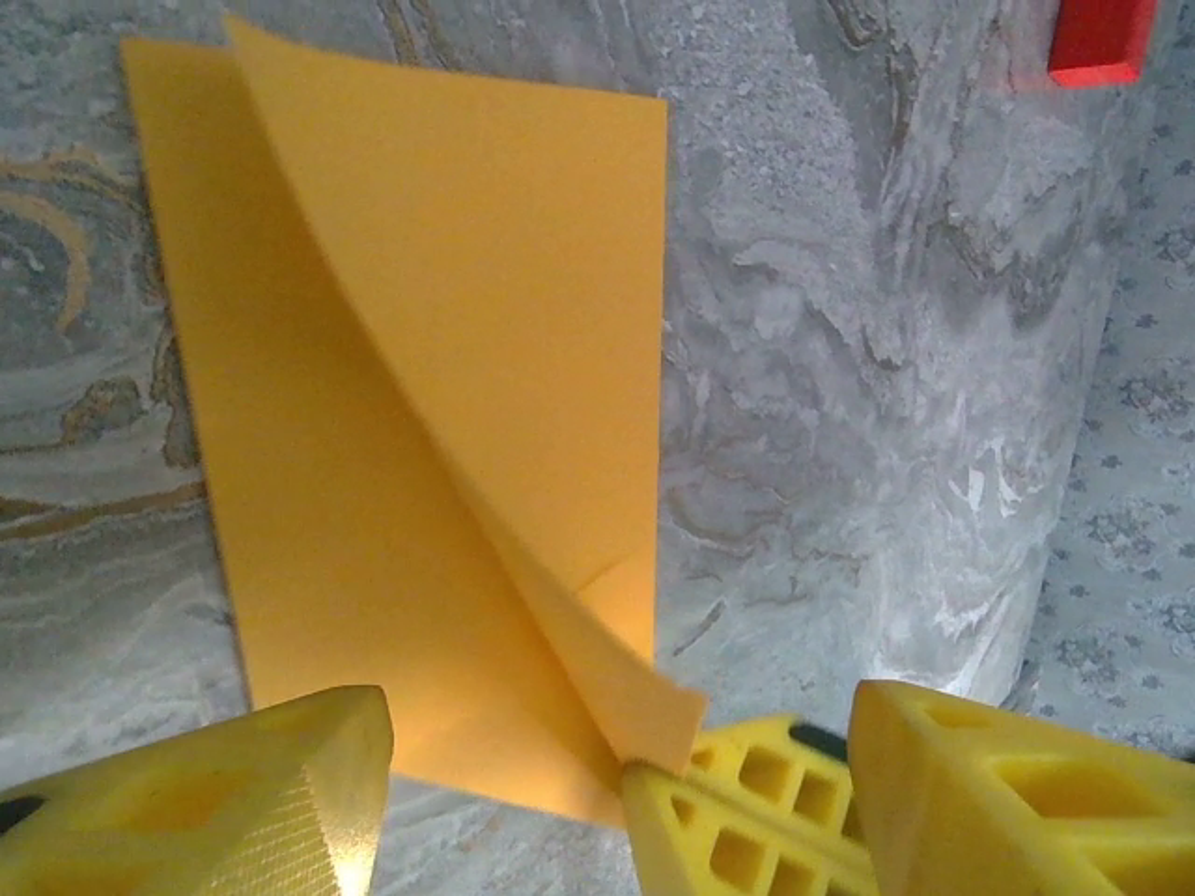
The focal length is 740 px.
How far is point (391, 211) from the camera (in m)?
0.11
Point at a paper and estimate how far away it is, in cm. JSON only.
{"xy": [413, 256], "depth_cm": 11.9}
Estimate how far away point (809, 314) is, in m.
0.22
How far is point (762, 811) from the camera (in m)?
0.16
